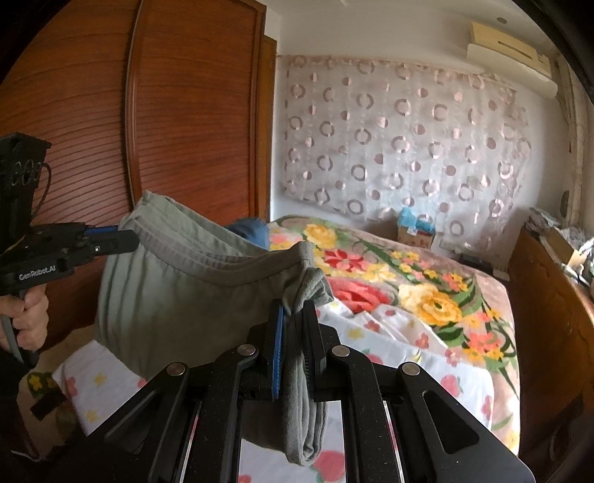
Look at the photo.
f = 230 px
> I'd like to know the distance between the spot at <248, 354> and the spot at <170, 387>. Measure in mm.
30
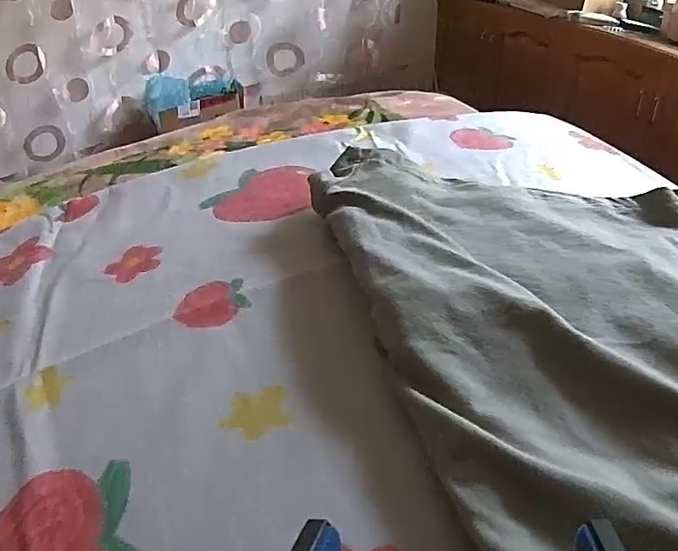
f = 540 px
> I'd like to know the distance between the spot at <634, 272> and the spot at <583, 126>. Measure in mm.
1484
